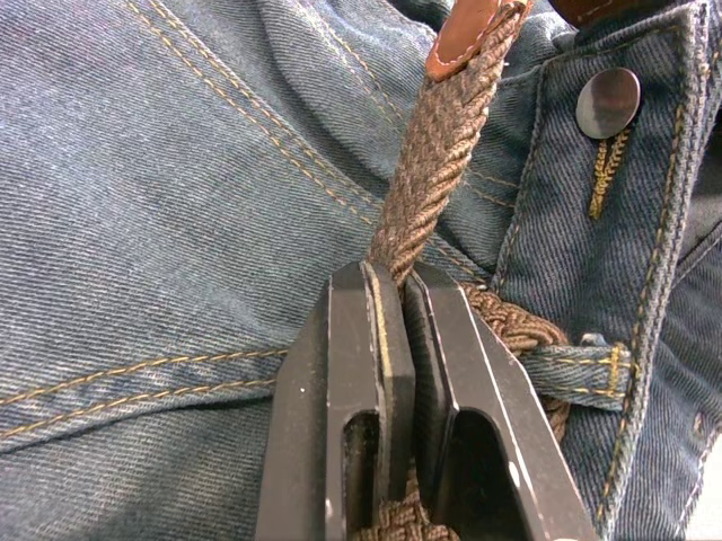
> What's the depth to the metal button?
10.9 centimeters
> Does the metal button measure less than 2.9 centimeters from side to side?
Yes
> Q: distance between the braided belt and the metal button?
5.5 centimeters
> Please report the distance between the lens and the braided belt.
8.8 centimeters
